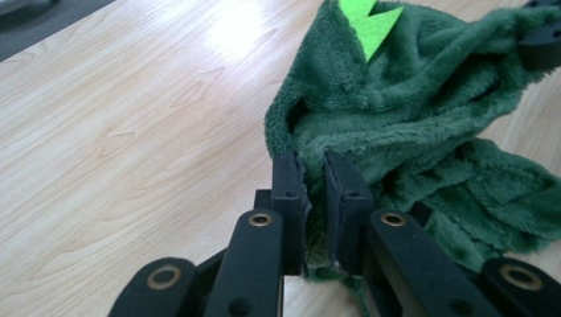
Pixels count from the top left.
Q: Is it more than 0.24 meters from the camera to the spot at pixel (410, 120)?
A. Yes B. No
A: B
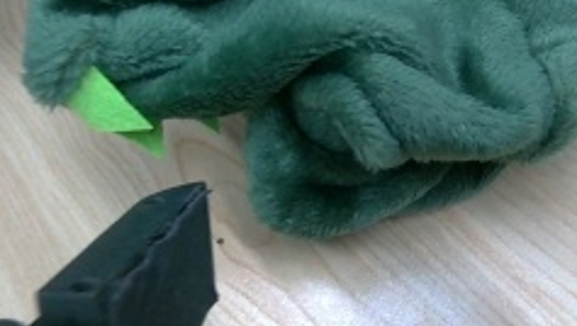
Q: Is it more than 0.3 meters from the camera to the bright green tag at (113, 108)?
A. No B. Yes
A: A
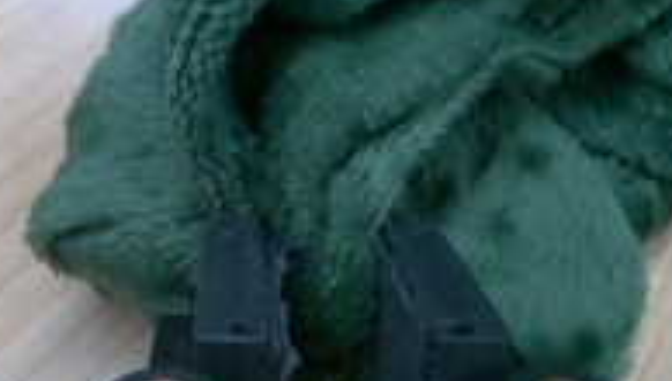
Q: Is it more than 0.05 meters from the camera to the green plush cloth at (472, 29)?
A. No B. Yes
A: B
